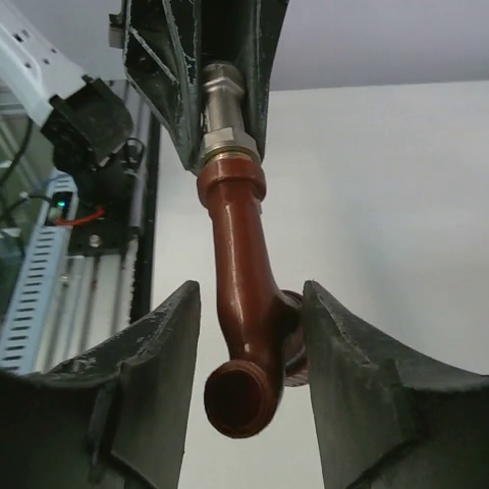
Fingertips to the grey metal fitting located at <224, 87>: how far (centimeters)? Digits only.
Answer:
9.2
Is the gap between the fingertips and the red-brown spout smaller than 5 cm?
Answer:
yep
